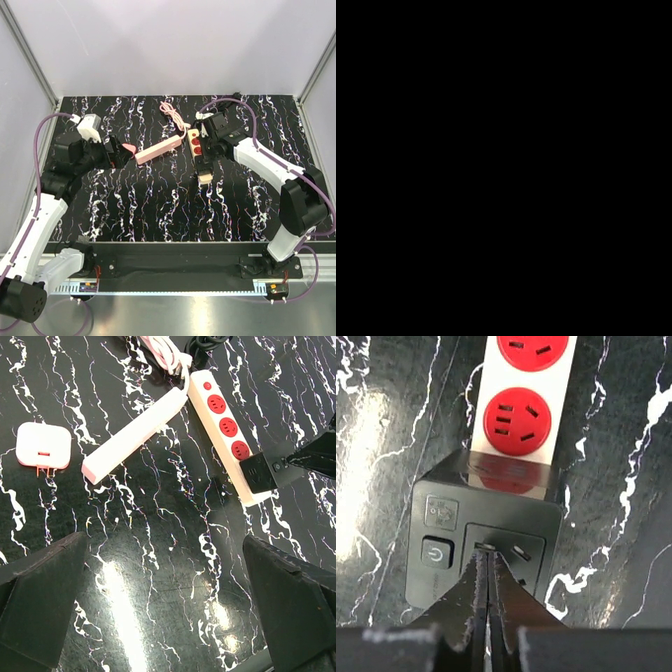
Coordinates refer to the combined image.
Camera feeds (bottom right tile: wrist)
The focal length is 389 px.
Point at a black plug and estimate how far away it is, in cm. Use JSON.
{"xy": [483, 545], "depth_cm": 15.0}
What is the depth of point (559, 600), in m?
0.269
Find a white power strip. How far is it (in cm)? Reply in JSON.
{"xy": [526, 372], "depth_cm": 20.3}
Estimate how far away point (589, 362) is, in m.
0.228
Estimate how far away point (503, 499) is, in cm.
14.3
